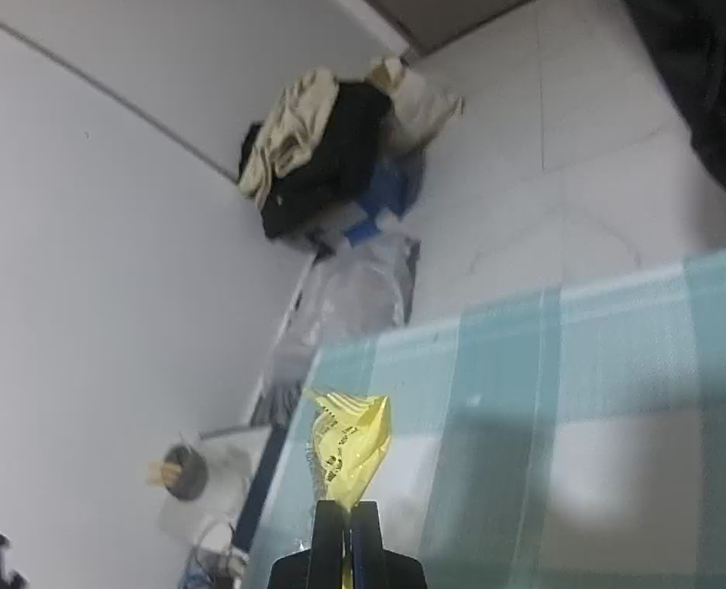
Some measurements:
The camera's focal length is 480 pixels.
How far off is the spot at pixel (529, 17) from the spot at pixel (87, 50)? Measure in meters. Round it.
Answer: 1.54
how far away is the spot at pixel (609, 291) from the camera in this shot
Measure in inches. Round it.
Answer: 9
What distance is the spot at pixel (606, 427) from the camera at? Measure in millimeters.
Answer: 191
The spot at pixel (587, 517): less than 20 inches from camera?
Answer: yes
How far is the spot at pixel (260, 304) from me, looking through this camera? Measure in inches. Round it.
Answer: 49
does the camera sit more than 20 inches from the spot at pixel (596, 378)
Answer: no
